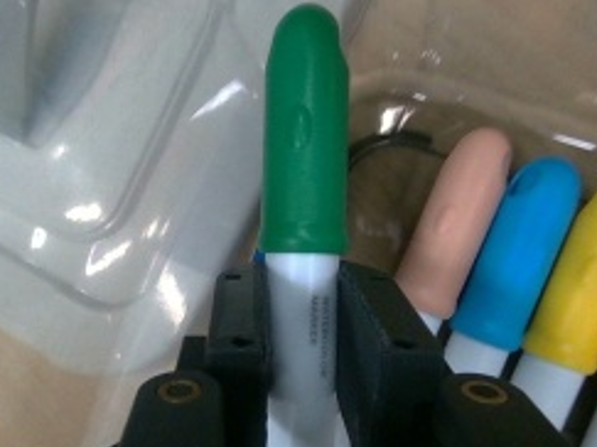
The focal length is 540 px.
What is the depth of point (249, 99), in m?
0.153
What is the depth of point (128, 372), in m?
0.169
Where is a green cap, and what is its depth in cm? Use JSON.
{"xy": [308, 74], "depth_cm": 9.5}
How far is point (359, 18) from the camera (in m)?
0.151
